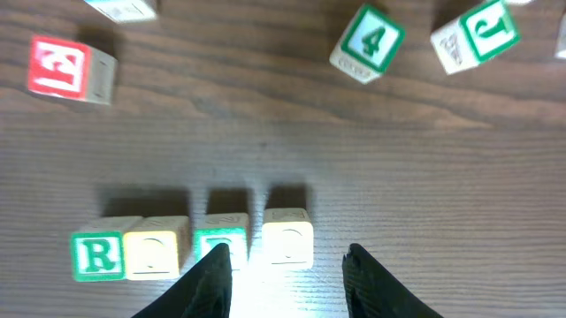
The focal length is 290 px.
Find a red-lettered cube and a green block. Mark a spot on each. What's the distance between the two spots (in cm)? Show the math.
Red-lettered cube: pixel (72, 69), depth ≈ 15.5 cm
Green block: pixel (488, 25), depth ≈ 16.7 cm
Gap in the image plane ≈ 23.8 cm
Depth gap = 16.7 − 15.5 = 1.2 cm
Total distance = √(gap in the image plane² + depth gap²) = √(23.8² + 1.2²) = 23.8 cm
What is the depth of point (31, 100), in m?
0.184
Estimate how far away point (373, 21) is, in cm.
16.3
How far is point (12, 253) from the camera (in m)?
0.193
